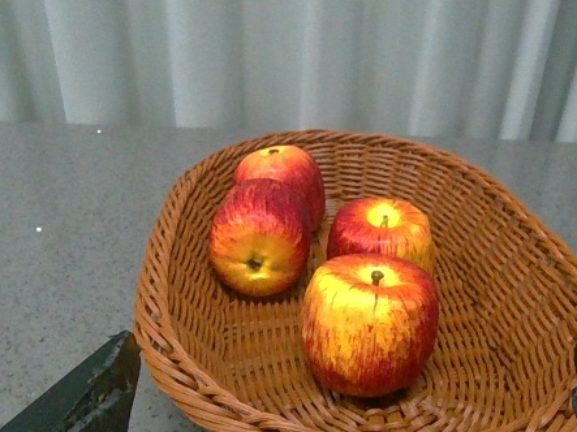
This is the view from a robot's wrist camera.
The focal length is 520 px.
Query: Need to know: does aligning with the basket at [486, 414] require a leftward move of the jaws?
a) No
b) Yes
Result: a) No
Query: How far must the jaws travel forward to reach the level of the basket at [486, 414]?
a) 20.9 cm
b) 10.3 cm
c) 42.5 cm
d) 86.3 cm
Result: b) 10.3 cm
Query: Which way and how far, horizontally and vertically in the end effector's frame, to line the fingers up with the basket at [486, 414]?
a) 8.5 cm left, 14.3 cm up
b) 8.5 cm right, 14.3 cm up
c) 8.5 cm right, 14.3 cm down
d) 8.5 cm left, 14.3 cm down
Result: c) 8.5 cm right, 14.3 cm down
